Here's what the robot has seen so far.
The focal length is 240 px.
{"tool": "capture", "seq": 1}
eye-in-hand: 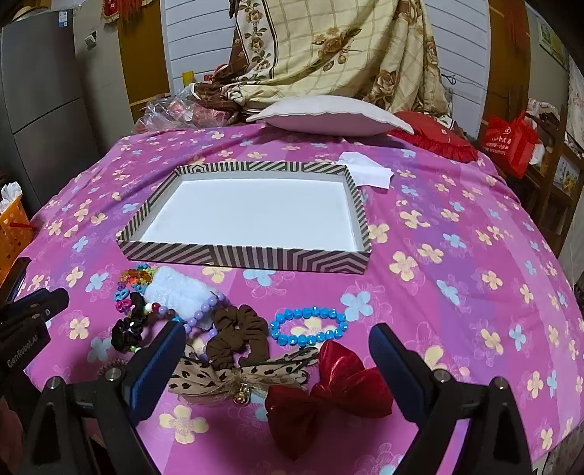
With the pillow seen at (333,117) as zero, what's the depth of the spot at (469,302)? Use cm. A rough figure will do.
About -30 cm.
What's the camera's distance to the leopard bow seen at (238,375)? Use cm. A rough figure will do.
About 17 cm.
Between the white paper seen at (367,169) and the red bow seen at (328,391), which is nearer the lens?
The red bow.
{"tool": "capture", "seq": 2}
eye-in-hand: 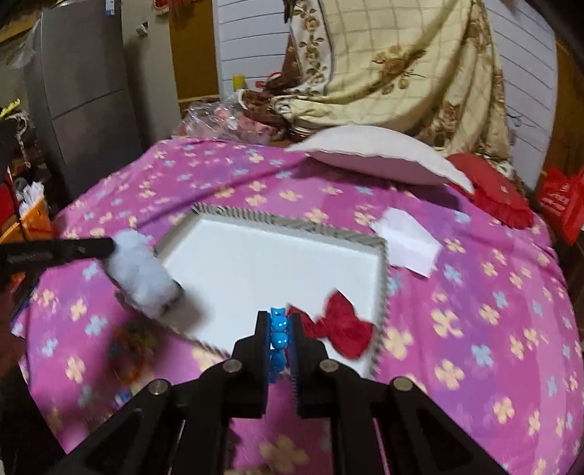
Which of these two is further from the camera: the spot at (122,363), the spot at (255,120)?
The spot at (255,120).
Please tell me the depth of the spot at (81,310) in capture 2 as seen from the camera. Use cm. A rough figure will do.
About 26 cm.
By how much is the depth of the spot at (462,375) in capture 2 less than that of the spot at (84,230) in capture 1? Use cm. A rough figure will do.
14 cm.
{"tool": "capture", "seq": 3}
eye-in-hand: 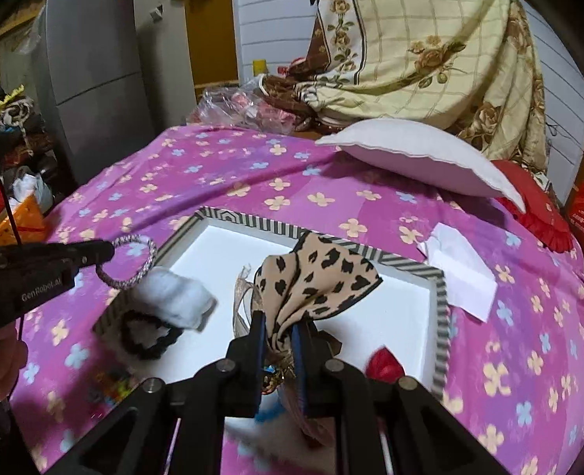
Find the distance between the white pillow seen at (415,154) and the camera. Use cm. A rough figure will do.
About 35 cm.
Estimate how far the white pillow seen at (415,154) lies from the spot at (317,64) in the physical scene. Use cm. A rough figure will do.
About 66 cm.
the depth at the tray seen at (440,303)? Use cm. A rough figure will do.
About 21 cm.
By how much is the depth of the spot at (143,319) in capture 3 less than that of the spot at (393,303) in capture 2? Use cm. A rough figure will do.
8 cm.
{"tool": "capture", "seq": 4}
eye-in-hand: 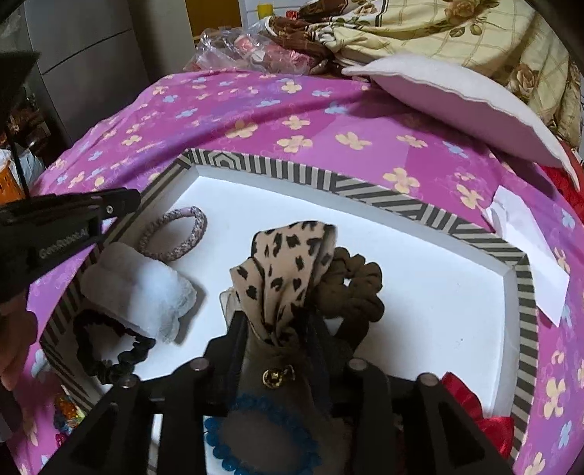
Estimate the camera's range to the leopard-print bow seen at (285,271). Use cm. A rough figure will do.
About 11 cm.
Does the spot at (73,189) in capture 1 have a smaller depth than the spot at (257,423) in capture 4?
No.
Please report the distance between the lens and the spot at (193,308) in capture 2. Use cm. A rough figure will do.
About 28 cm.
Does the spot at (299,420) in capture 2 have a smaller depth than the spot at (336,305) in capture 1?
Yes.
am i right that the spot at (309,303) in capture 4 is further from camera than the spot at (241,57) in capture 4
No.
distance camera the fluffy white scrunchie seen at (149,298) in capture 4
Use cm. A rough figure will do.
About 12 cm.
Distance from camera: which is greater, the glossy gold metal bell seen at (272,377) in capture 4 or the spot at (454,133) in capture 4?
The spot at (454,133) in capture 4.
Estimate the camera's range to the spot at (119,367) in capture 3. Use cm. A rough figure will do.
About 17 cm.
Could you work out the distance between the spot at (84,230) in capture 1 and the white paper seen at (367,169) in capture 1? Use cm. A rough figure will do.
About 57 cm.
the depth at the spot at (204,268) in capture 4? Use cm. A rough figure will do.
About 17 cm.
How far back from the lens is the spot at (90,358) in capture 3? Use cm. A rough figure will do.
About 18 cm.
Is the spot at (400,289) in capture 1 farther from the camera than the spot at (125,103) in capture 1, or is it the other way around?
The spot at (125,103) in capture 1.
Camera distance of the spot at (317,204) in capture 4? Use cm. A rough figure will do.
About 20 cm.
